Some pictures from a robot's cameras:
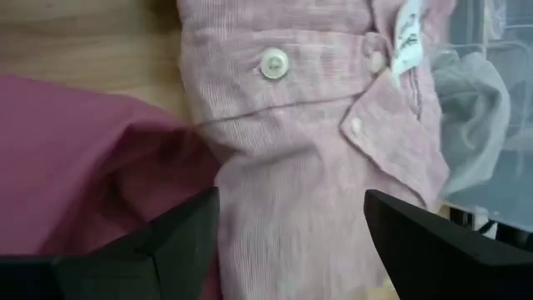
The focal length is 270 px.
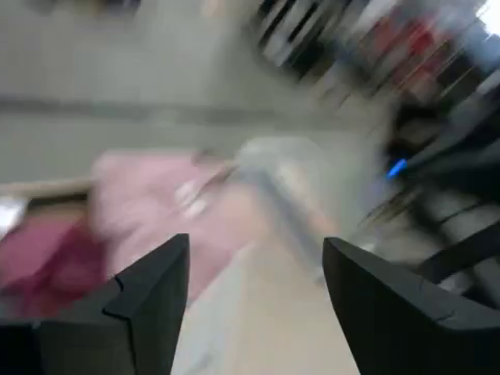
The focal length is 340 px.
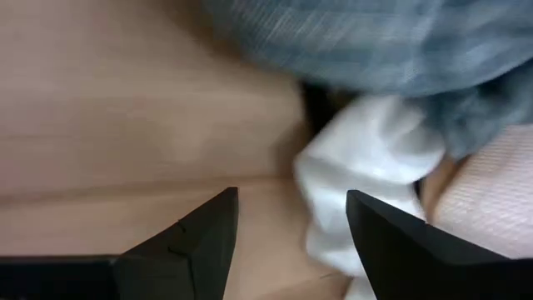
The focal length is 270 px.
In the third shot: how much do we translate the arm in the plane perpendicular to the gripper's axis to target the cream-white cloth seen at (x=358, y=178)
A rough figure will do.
That's 30 millimetres to the right and 3 millimetres up.
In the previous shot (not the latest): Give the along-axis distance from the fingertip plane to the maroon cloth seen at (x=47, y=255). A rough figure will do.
I'd say 210 millimetres.
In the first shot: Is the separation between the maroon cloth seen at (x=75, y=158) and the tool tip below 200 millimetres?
Yes.
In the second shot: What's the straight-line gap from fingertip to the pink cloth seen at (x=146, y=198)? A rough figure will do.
About 398 millimetres.
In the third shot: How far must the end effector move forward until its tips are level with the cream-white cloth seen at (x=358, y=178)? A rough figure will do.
14 millimetres from the fingertips.
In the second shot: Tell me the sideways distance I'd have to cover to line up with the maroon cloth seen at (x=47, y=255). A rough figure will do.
It's 200 millimetres to the left.
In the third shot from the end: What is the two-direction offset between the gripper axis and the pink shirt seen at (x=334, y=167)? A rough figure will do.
23 millimetres to the right and 1 millimetre up, roughly.
